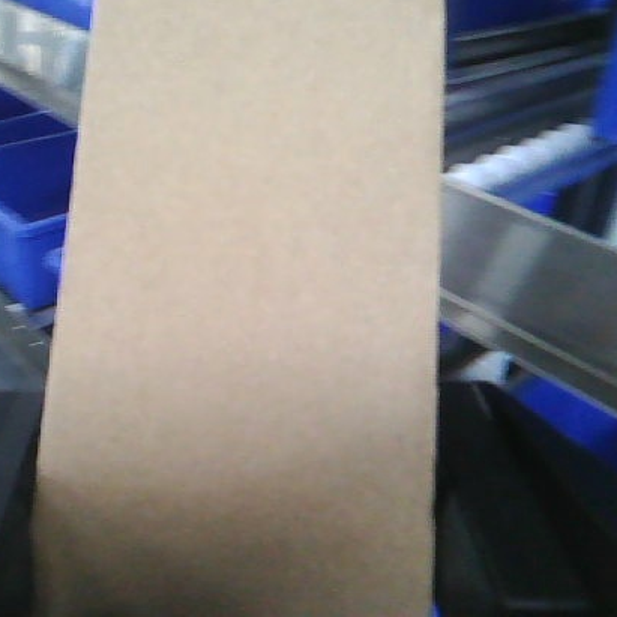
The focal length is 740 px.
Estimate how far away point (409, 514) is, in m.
0.086
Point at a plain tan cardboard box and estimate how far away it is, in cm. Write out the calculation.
Pixel: (251, 242)
Endpoints: (67, 252), (439, 261)
Apparent span = sqrt((439 - 67)^2 + (261 - 252)^2) = 372 px
Actual span: about 4.6 cm
Distance from the camera = focal length * actual span / apparent span = 740 * 4.6 / 372 = 9.2 cm
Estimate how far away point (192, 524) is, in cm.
8.6
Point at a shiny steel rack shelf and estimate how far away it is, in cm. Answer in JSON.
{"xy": [581, 294], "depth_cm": 45.4}
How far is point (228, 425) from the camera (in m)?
0.088
